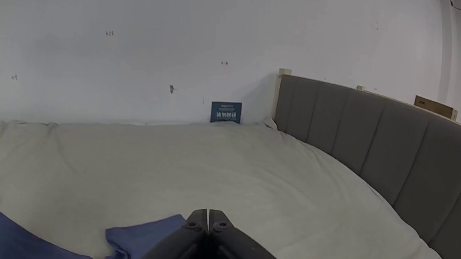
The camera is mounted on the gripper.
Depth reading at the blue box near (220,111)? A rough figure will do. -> About 1103 millimeters
